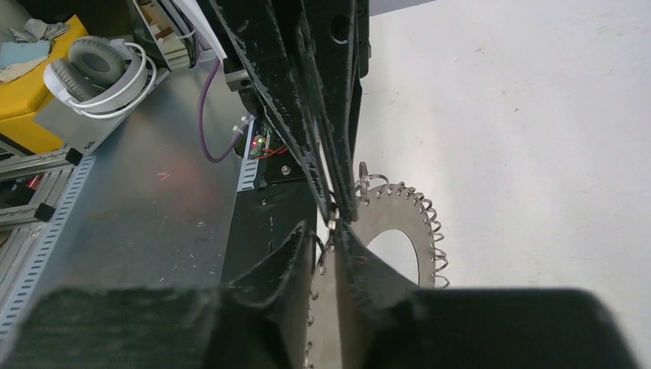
| lens-to-pixel (599, 231) distance | 33 cm |
| pixel (98, 164) compared to pixel (351, 182), nearer | pixel (351, 182) |
| pixel (104, 177) depth from viewpoint | 60 cm |
| pixel (597, 107) ↔ pixel (474, 77) distance | 15 cm |
| pixel (474, 77) distance from viewpoint | 48 cm |
| camera-to-pixel (619, 161) distance | 36 cm |
